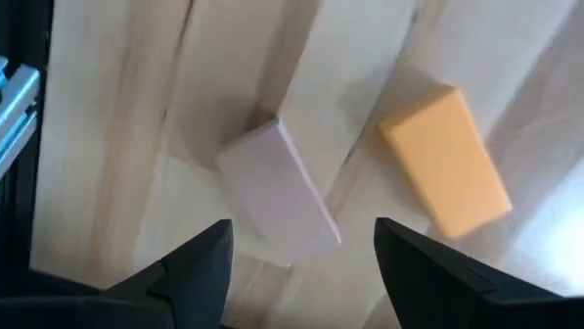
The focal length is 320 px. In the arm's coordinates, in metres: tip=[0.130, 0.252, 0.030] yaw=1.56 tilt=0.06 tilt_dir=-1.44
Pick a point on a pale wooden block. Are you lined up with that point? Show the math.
Pale wooden block: pixel (279, 192)
Going straight down, the gripper lands at: (305, 186)
Offset right in the image ≈ -0.012 m
Offset up in the image ≈ -0.003 m
Image right, in the arm's axes = (cos(yaw), sin(yaw)) = (cos(1.56), sin(1.56)) = (0.011, 1.000)
Image up, in the arm's axes = (-sin(yaw), cos(yaw)) = (-1.000, 0.011)
Move = offset right × image right + offset up × image up = -0.012 × (0.011, 1.000) + (-0.003) × (-1.000, 0.011) = (0.003, -0.012) m
Target = tip + move = (0.130, 0.252) + (0.003, -0.012) = (0.133, 0.240) m
Length of the move = √(0.003² + (-0.012)²) = 0.012 m
Lined up (within 0.02 m)? 0.012 < 0.02, so yes
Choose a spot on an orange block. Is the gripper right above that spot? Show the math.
Orange block: pixel (445, 161)
Going straight down, the gripper lands at: (305, 186)
Offset right in the image ≈ 0.057 m
Offset up in the image ≈ 0.016 m
Image right, in the arm's axes = (cos(yaw), sin(yaw)) = (cos(1.56), sin(1.56)) = (0.011, 1.000)
Image up, in the arm's axes = (-sin(yaw), cos(yaw)) = (-1.000, 0.011)
Move = offset right × image right + offset up × image up = 0.057 × (0.011, 1.000) + 0.016 × (-1.000, 0.011) = (-0.015, 0.057) m
Target = tip + move = (0.130, 0.252) + (-0.015, 0.057) = (0.115, 0.309) m
Length of the move = √((-0.015)² + 0.057²) = 0.059 m
Lined up (within 0.02 m)? 0.059 ≥ 0.02, so no
